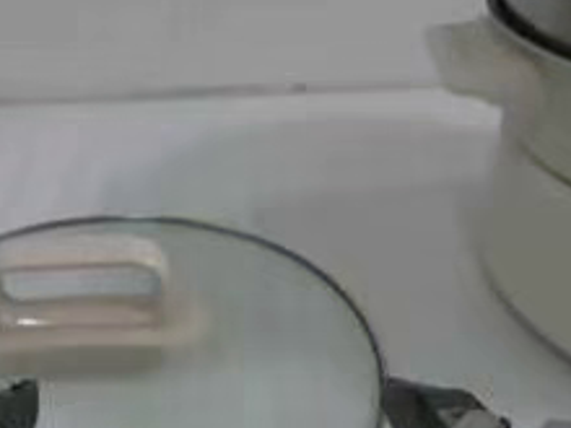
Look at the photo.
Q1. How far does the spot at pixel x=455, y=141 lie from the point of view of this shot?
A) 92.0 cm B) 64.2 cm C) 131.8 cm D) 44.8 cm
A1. B) 64.2 cm

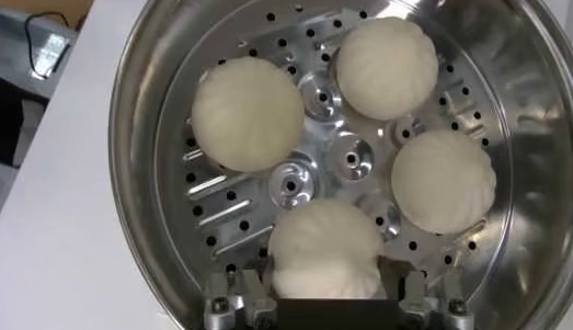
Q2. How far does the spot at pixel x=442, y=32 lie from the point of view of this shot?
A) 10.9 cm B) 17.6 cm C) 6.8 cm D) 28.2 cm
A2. D) 28.2 cm

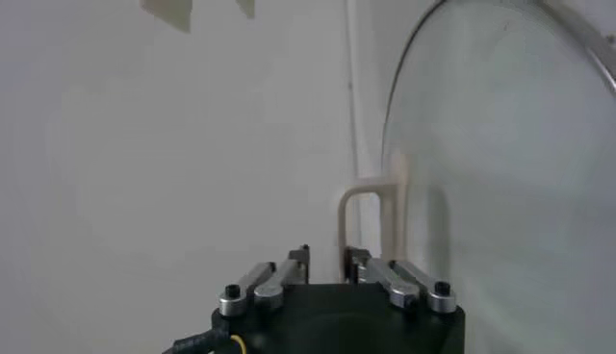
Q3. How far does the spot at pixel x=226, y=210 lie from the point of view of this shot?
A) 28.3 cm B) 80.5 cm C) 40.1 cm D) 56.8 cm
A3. D) 56.8 cm

